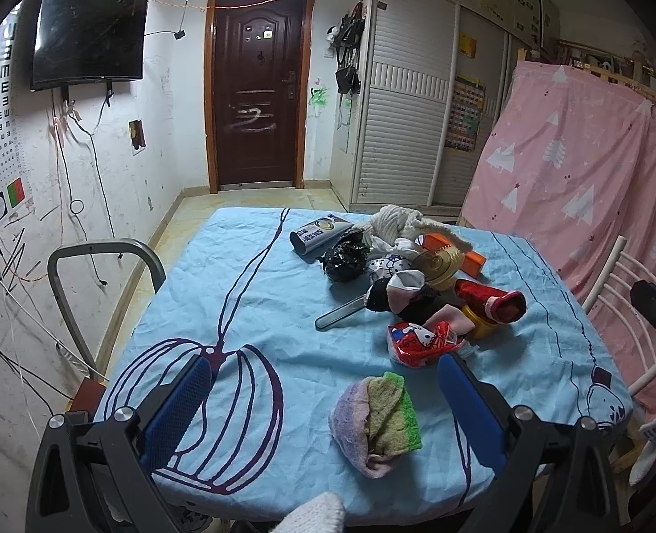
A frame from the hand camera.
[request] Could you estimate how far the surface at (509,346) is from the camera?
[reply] 22.7 centimetres
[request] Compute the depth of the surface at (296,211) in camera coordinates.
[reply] 41.9 centimetres
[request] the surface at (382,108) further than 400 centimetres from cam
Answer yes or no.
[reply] no
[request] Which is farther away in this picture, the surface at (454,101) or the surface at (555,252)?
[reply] the surface at (454,101)
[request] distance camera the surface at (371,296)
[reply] 22.2 centimetres
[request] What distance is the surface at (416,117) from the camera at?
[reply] 181.5 centimetres
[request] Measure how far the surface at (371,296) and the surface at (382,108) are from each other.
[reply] 194.8 centimetres
